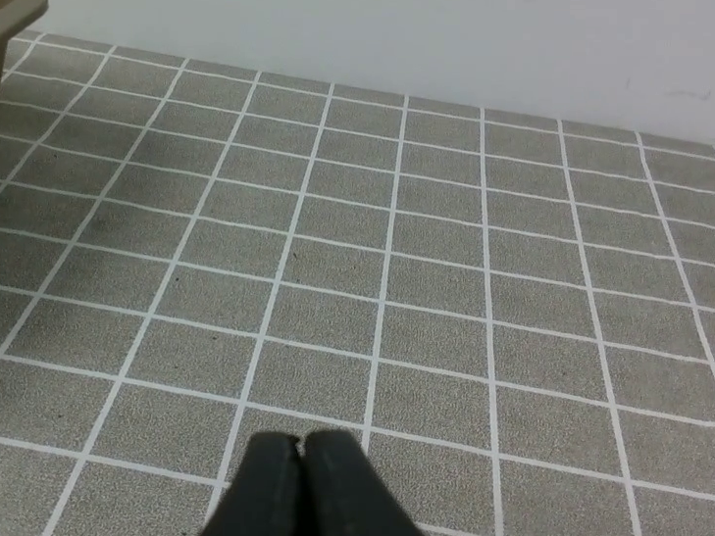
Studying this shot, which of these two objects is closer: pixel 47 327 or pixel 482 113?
pixel 47 327

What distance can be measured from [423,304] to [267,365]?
86mm

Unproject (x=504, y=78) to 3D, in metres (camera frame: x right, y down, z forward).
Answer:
(0.091, -0.119, 0.570)

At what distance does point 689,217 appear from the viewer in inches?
20.24

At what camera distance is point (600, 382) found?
1.290 ft

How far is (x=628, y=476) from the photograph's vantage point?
0.108 metres

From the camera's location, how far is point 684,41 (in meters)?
0.551

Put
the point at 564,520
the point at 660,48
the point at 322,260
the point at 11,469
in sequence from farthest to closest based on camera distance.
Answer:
the point at 660,48
the point at 322,260
the point at 11,469
the point at 564,520

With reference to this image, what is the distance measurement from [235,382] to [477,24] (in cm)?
29.9

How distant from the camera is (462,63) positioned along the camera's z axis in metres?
0.565

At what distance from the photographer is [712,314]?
44.7 centimetres

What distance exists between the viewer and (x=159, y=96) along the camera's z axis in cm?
52.6

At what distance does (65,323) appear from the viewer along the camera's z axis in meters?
0.361

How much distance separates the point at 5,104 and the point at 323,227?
0.663 ft

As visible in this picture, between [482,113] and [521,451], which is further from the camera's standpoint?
[482,113]

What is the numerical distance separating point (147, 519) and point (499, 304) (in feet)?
0.650

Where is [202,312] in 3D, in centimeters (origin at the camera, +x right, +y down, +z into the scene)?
(-6.7, 1.9, 38.2)

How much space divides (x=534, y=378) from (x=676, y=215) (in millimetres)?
178

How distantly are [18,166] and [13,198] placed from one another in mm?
30

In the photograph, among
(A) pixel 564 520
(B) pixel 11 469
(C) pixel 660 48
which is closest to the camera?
(A) pixel 564 520

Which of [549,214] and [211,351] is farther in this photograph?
[549,214]

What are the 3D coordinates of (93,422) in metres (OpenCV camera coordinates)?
(-0.099, 0.058, 0.326)

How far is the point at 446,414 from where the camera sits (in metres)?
0.363
